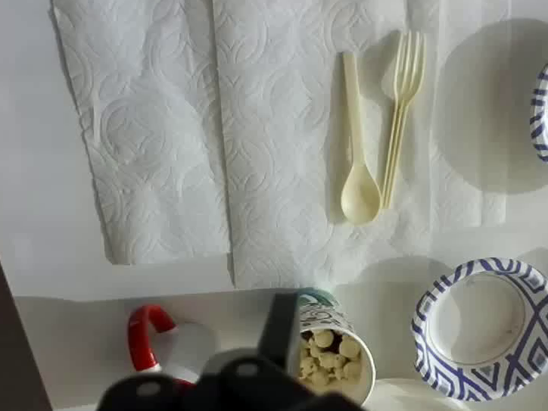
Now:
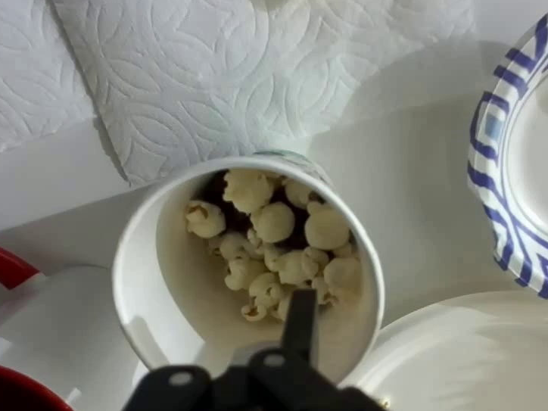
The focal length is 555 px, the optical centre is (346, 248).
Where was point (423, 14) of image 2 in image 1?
[406, 242]
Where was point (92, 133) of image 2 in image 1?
[224, 259]
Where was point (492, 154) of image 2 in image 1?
[424, 319]
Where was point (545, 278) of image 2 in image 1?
[435, 379]
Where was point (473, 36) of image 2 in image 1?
[427, 257]
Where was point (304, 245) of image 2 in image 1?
[336, 352]
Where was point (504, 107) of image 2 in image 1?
[434, 300]
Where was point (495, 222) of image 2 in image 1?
[418, 349]
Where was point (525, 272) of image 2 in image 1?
[427, 374]
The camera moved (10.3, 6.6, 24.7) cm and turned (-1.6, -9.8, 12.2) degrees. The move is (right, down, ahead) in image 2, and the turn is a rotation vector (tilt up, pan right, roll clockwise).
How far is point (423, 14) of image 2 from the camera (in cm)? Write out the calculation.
Same point in image 1: (406, 242)
Lens distortion: small
Corrected for the turn = (406, 242) rotated by (1.6, 9.8, -12.2) degrees = (500, 203)
Shift in y = 203 - 14 = 189 px
Pixels from centre = 203 - 248 = -45 px
Depth = (focal length * move down - pixels from centre * move ahead) / shift = (555 * 6.6 - (-45) * 24.7) / 189 = (3663 - (-1111.5)) / 189 = 4774.5 / 189 = 25.3 cm
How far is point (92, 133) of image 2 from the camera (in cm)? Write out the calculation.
Same point in image 1: (224, 259)
Lens distortion: small
Corrected for the turn = (224, 259) rotated by (1.6, 9.8, -12.2) degrees = (323, 259)
Shift in x = 323 - 92 = 231 px
Pixels from centre = 323 - 346 = -23 px
Depth = (focal length * move right - pixels from centre * move ahead) / shift = (555 * 10.3 - (-23) * 24.7) / 231 = (5716.5 - (-568.1)) / 231 = 6284.6 / 231 = 27.2 cm
